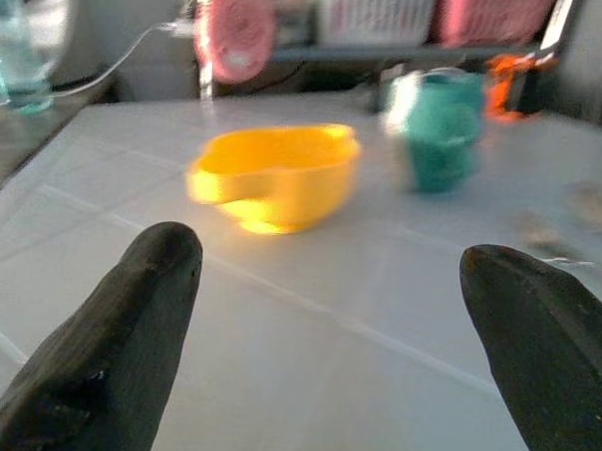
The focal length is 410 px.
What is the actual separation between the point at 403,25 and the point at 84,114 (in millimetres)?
563

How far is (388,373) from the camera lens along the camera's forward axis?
17.7 centimetres

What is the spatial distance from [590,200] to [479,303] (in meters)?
0.317

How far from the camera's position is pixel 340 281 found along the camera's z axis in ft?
0.780

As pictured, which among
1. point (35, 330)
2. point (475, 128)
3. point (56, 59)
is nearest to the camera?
point (35, 330)

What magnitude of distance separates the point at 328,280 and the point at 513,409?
16.2cm

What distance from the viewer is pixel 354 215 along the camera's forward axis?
0.311 metres

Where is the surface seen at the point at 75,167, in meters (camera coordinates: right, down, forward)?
(-0.232, -0.059, 0.415)

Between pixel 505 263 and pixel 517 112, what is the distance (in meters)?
0.611

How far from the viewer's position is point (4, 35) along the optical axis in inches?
22.06

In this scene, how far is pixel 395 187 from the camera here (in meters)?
0.356

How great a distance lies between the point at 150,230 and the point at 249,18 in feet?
2.105

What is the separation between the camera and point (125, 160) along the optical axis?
431 mm

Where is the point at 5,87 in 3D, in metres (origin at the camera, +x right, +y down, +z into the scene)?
(-0.432, -0.202, 0.592)

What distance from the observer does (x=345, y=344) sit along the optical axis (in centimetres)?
19.3

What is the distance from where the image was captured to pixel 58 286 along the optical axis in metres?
0.234

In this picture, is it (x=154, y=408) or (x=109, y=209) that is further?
(x=109, y=209)

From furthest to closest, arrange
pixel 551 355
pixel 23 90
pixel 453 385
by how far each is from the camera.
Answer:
pixel 23 90, pixel 453 385, pixel 551 355

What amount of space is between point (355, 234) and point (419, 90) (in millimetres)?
118

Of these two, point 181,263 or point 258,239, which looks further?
point 258,239

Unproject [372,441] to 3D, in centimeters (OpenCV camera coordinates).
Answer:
(2.7, 8.1, 14.9)

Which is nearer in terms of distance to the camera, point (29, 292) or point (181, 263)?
point (181, 263)

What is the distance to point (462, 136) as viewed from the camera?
30.3 centimetres
